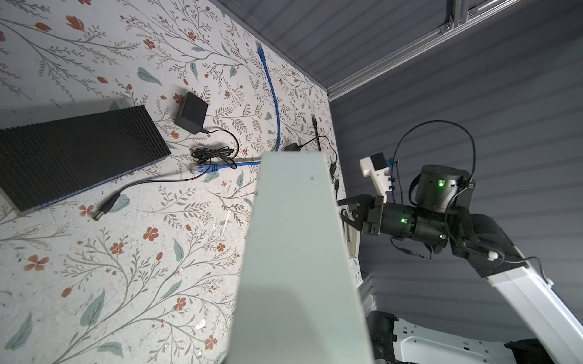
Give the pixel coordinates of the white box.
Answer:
(300, 252)

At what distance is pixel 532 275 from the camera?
0.961 ft

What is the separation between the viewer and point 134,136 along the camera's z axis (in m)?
0.250

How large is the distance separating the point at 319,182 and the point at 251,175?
36.4 centimetres

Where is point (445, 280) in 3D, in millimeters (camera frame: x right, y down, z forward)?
(501, 298, 665)

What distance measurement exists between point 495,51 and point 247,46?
716mm

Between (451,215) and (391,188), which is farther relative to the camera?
(391,188)

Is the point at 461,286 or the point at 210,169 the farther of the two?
the point at 461,286

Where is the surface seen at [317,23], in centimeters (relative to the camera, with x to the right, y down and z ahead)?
(7.4, -42.1, 57.9)

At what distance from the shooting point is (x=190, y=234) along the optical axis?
11.96 inches

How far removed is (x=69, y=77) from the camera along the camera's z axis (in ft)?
0.766

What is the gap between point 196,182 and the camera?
32.8 cm

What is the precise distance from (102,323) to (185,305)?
0.087m

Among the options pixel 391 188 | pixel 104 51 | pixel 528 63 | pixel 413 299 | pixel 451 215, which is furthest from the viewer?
pixel 413 299

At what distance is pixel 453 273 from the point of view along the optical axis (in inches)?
25.65

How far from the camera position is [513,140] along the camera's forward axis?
574 mm

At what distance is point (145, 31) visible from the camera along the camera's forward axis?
31.2 centimetres

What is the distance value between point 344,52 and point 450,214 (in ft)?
1.970
